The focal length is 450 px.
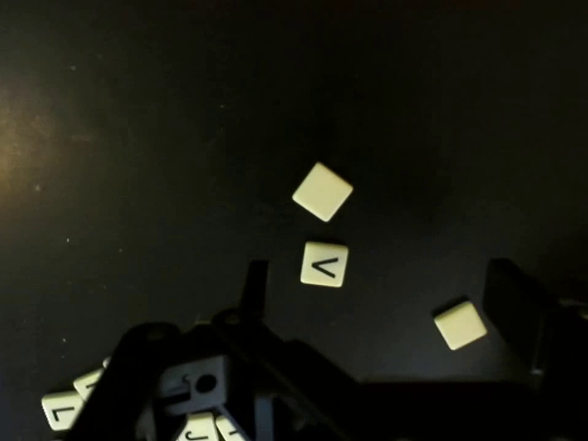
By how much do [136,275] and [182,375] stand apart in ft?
0.332

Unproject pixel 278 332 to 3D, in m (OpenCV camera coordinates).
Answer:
(-0.007, 0.053, 0.213)

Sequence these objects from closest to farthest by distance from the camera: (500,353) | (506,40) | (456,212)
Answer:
(506,40)
(456,212)
(500,353)

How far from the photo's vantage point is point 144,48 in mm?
171

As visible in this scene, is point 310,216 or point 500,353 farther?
point 500,353

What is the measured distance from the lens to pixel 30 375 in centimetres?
21.6

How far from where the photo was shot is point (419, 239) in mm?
200

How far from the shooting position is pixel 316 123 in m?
0.183

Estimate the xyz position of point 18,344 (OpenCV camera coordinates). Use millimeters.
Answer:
(-129, 58, 211)

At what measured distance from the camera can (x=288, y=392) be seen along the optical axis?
0.284 feet

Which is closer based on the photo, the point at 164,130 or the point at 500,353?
the point at 164,130

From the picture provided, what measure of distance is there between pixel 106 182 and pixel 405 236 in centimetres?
13.0

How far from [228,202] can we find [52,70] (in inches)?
3.29

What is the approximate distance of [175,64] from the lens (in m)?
0.174

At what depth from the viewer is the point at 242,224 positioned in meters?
0.196

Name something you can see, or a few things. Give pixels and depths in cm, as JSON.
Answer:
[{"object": "blank-faced tile", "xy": [323, 191], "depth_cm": 19.0}]

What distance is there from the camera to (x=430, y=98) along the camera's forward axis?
0.181 metres

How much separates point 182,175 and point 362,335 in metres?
0.112
